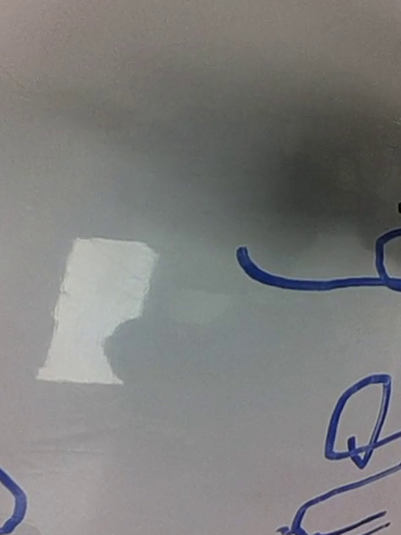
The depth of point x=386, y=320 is 13.6 centimeters.
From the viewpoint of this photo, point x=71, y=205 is 10.1 centimeters away.
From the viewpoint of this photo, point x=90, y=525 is 11.5 centimeters away.
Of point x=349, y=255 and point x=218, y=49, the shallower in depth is point x=218, y=49.
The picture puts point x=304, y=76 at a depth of 11.4 centimeters.
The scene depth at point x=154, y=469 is 11.8 centimeters.
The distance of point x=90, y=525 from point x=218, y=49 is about 14.5 centimeters.
